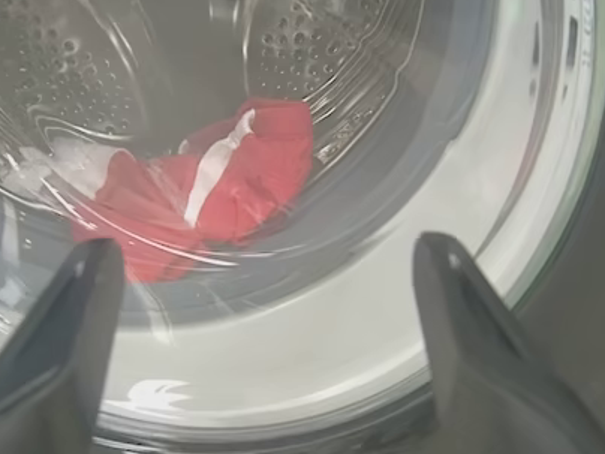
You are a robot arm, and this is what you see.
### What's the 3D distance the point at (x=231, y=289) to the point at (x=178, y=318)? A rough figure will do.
About 3 centimeters, straight-line.

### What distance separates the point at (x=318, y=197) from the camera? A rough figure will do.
About 37 centimeters.

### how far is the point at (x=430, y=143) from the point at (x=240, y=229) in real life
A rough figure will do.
Around 11 centimeters.

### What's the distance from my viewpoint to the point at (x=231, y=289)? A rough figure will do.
The depth is 37 centimeters.

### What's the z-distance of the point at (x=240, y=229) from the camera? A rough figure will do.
About 38 centimeters from the camera.

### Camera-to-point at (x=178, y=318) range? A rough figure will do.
About 36 centimeters.

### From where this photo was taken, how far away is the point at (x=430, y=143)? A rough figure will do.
Maybe 34 centimeters.

